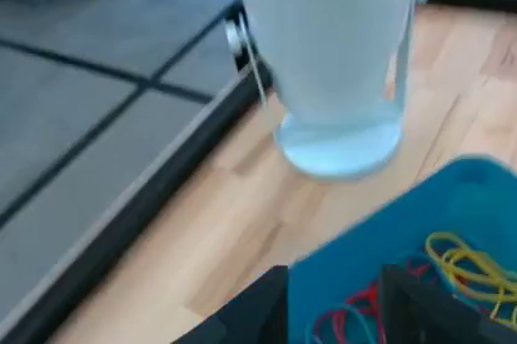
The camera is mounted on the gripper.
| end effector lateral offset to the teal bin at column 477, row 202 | right: 0.099 meters |
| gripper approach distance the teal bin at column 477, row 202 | 0.141 meters |
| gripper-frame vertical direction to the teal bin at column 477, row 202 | down |
